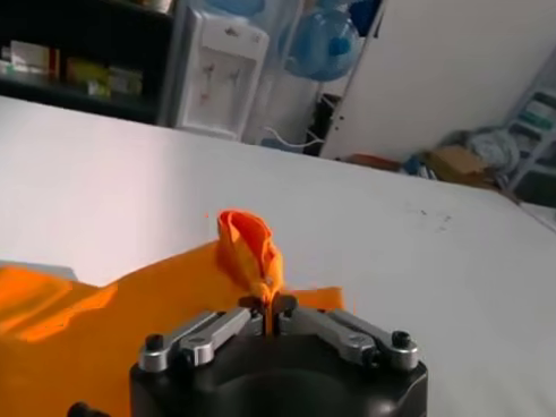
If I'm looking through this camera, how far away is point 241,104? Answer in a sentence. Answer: The distance between the camera and point 241,104 comes out to 1.60 m.
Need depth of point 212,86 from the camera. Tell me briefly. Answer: Point 212,86 is at a depth of 1.51 m.
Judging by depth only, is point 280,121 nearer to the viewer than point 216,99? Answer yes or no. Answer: No
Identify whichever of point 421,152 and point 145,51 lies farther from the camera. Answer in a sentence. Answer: Of the two, point 421,152 and point 145,51, the farther is point 421,152.
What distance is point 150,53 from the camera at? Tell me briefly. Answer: Point 150,53 lies at roughly 1.66 m from the camera.
